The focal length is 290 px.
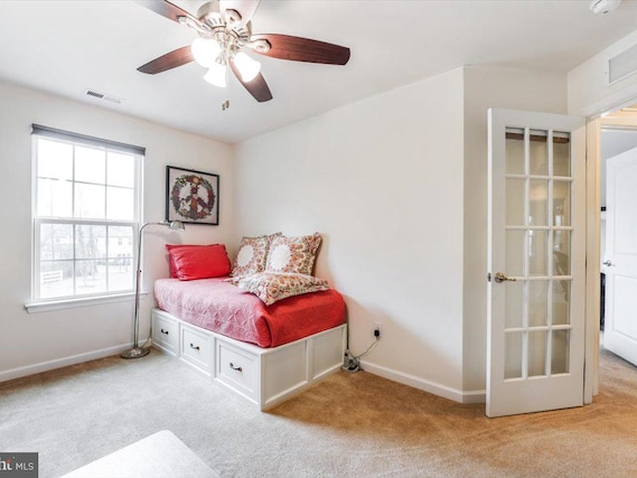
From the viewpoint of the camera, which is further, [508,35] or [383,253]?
[383,253]

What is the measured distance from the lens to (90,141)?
277 cm

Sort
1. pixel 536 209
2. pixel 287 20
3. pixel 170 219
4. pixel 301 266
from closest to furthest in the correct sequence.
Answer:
pixel 287 20
pixel 536 209
pixel 301 266
pixel 170 219

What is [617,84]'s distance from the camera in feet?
5.95

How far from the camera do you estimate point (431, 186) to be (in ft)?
7.33

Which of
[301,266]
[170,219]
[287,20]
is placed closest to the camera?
[287,20]

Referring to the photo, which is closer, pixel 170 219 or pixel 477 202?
pixel 477 202

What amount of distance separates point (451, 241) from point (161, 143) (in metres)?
3.17

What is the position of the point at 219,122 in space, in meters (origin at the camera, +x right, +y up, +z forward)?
(-1.07, 1.27, 3.17)

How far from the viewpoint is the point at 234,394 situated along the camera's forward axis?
214 centimetres

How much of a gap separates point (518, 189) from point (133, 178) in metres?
3.57

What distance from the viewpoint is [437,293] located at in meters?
2.19

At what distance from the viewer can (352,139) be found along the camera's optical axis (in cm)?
269

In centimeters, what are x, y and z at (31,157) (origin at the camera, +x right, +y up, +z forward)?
(-245, 70, 249)

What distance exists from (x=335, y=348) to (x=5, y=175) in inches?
122

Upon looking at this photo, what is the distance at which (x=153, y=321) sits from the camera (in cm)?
313

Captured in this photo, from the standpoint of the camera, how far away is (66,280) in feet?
8.86

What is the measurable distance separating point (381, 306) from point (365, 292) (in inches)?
7.2

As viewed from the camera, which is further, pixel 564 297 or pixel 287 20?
pixel 564 297

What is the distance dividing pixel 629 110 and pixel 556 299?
1.59 meters

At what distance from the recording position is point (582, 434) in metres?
1.71

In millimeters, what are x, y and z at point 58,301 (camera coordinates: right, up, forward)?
(-2318, -561, 2594)

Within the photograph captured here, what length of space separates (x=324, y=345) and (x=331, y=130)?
6.57ft
